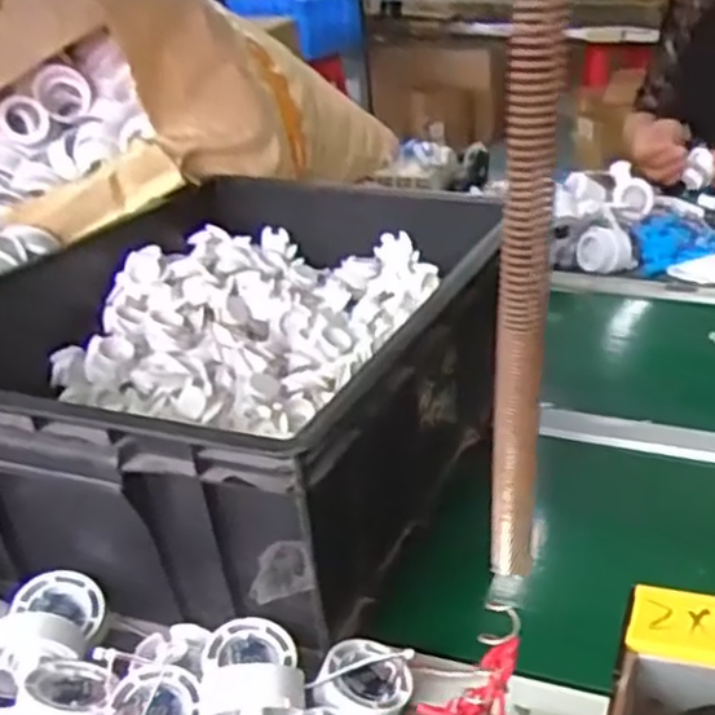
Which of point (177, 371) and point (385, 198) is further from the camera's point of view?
point (385, 198)

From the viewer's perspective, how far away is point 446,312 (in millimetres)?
627

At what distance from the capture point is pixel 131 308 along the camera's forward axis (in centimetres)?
80.0

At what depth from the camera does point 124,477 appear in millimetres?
520

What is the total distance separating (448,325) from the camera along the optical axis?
0.640m

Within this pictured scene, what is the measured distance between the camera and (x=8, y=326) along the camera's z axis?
2.444 feet

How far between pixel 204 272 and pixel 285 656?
40.9cm

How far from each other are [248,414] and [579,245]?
57.3 cm

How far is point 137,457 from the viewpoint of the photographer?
51.5cm

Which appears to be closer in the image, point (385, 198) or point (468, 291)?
point (468, 291)

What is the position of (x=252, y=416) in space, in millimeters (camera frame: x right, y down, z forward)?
(-80, 49, 709)

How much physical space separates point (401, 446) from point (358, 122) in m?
0.771

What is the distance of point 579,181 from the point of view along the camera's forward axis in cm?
121.0

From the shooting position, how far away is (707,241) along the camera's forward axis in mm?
1116

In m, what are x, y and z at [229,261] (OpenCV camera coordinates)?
(-0.114, -0.084, 0.870)

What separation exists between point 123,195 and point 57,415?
0.428 meters

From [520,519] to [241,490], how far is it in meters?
0.356

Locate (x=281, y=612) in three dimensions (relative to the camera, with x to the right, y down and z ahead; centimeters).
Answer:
(-4.8, 15.9, 54.4)

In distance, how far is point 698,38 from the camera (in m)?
1.541

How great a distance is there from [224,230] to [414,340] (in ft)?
1.285

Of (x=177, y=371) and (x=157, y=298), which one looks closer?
(x=177, y=371)
